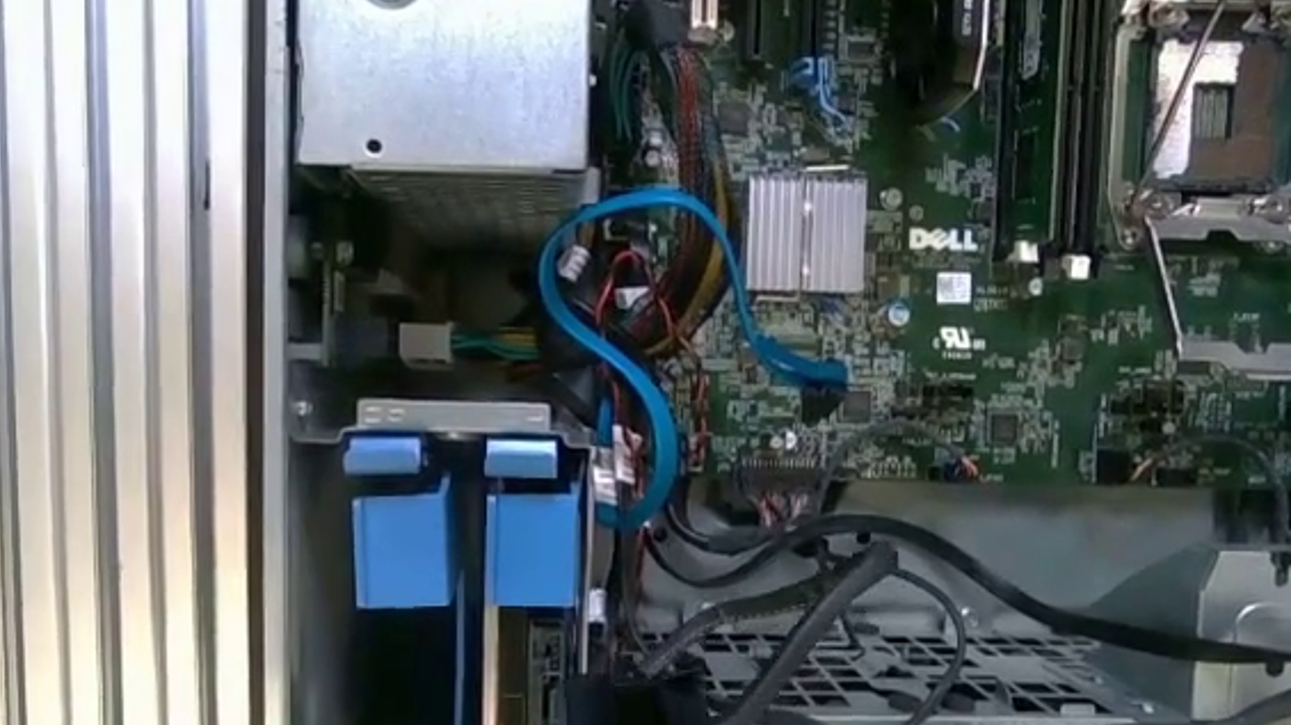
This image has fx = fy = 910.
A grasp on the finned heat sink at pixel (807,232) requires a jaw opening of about 4.3 cm.
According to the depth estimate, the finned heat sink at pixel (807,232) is 33.2 cm from the camera.
